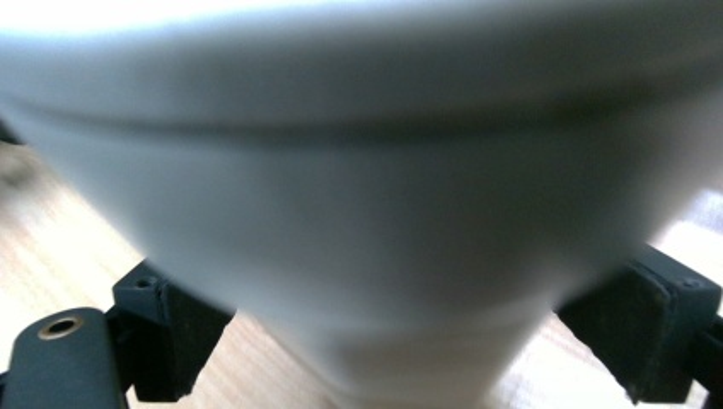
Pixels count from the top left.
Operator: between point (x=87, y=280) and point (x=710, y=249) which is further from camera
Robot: Point (x=87, y=280)
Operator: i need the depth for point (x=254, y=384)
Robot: 0.142 m
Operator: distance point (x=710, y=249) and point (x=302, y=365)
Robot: 0.174 m
